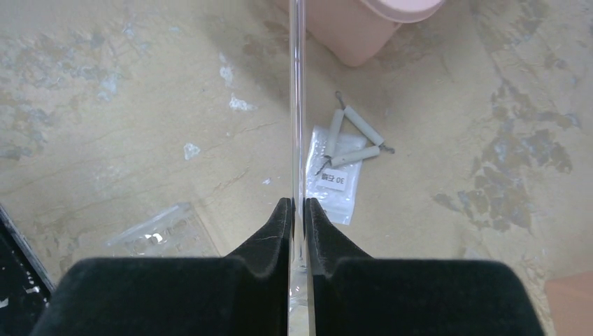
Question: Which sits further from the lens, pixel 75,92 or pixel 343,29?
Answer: Pixel 75,92

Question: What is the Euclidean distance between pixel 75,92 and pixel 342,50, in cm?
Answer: 27.8cm

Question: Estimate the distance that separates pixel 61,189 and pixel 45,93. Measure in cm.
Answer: 10.1cm

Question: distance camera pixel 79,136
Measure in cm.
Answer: 30.6cm

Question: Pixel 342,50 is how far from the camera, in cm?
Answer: 30.3cm

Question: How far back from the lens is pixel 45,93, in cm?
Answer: 30.8cm

